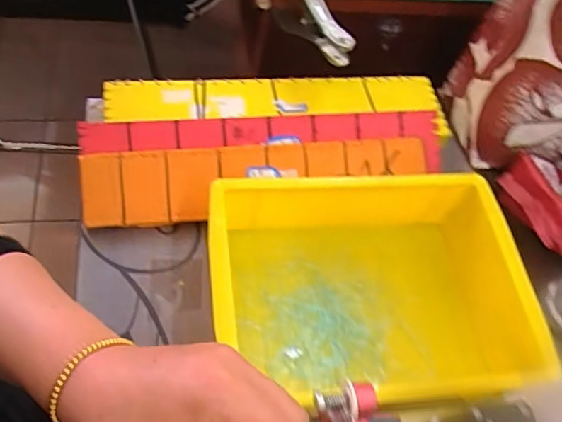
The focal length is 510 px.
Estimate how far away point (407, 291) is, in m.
0.384
